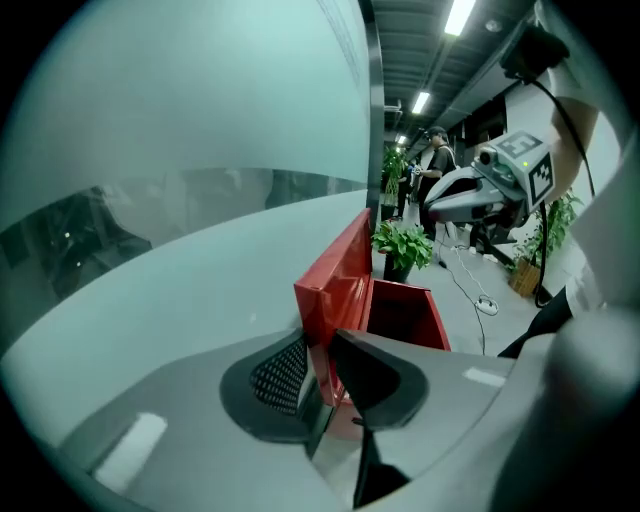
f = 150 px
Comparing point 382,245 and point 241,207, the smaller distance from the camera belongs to point 241,207.
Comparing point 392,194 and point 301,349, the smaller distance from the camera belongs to point 301,349.
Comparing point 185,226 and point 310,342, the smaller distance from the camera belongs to point 185,226.
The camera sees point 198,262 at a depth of 86 mm.
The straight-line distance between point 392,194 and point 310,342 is 3409 mm.
